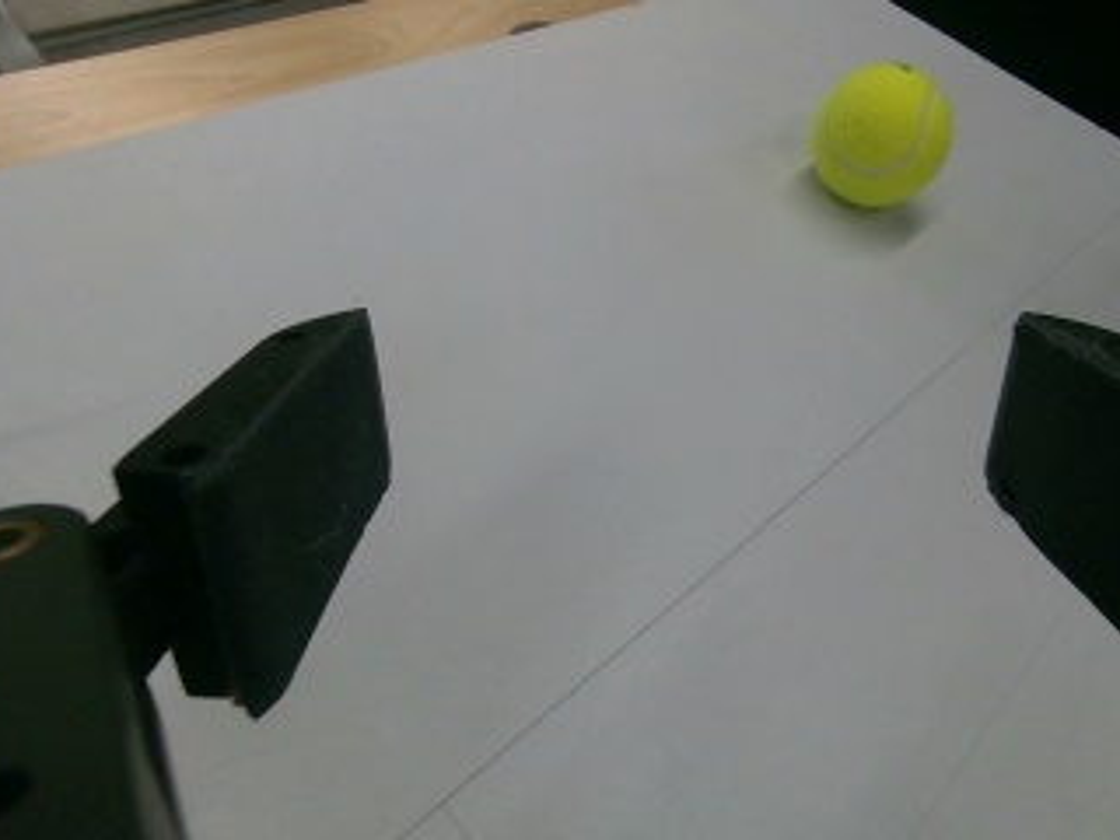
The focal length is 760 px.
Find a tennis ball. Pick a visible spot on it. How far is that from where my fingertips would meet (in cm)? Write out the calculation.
Where the fingertips would meet: pixel (673, 387), depth ≈ 10.8 cm
Tennis ball: pixel (883, 120), depth ≈ 34.5 cm
Ahead = object depth - fingertip depth = 34.5 - 10.8 = 23.7 cm
Right of the fingertips ≈ 10.6 cm
Down from the fingertips ≈ -13.2 cm
Straight-line distance = √(ahead² + right² + down²) = √(23.7² + 10.6² + (-13.2)²) = 29.1 cm
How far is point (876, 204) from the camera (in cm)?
37.5
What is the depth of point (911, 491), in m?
0.285
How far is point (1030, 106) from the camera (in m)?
0.504
